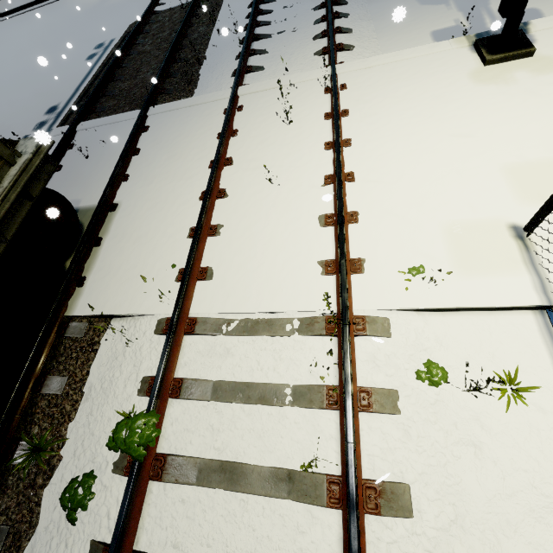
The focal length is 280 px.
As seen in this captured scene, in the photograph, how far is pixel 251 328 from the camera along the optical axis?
3.41 m

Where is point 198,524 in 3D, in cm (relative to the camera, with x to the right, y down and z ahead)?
(-74, 233, 260)

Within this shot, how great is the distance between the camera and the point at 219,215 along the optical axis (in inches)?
173

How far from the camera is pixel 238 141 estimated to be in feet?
17.1

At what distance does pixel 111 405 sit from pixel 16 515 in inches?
55.7

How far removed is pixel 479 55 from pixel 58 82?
41.9 ft

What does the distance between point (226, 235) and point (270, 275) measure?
1.04 m

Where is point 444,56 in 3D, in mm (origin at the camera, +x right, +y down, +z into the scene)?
(3037, -3973, 4996)

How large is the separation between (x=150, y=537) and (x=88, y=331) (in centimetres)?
270

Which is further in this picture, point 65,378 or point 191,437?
point 65,378

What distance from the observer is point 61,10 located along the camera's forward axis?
1514cm

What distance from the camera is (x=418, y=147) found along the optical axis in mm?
4094

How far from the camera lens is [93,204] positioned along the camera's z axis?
5.36 m

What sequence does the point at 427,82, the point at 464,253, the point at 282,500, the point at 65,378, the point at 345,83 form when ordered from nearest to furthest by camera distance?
the point at 282,500, the point at 464,253, the point at 65,378, the point at 427,82, the point at 345,83

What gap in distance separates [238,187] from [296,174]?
992mm

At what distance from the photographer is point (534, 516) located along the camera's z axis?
2.20 m

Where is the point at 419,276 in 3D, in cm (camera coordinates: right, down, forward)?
(165, 0, 319)

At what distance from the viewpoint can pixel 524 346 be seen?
9.04 ft

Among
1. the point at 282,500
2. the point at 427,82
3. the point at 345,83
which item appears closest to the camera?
the point at 282,500

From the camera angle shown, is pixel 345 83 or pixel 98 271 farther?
pixel 345 83

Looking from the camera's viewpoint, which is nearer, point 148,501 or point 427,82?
point 148,501

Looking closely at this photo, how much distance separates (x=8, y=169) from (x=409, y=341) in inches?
214

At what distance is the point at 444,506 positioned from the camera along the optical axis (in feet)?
7.59
